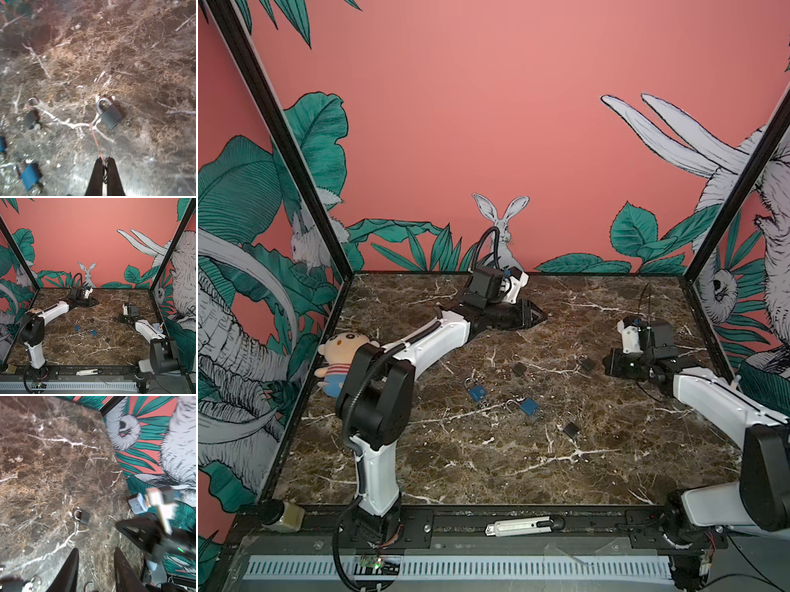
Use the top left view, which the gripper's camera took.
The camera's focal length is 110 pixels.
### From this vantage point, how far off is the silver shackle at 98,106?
194 millimetres

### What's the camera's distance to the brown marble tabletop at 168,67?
161 millimetres

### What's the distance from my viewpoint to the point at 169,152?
143 millimetres

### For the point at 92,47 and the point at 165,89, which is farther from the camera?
the point at 92,47

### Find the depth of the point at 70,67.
244 millimetres

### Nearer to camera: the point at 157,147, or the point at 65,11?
the point at 157,147

